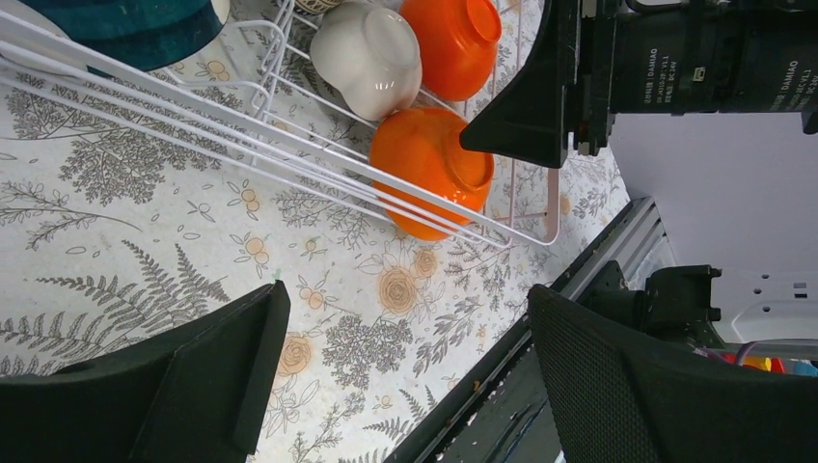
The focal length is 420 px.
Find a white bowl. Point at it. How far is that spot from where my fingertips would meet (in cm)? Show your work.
Where the fingertips would meet: pixel (404, 288), depth ≈ 14.9 cm
White bowl: pixel (365, 50), depth ≈ 30.5 cm
Forward = object depth − fingertip depth = 30.5 − 14.9 = 15.6 cm
Right of the fingertips ≈ -3.2 cm
Down from the fingertips ≈ -15.6 cm
Straight-line distance = √(forward² + right² + down²) = √(15.6² + (-3.2)² + (-15.6)²) = 22.3 cm
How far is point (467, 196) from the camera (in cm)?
32.6
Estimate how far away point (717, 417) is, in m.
0.056
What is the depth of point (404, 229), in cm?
34.2
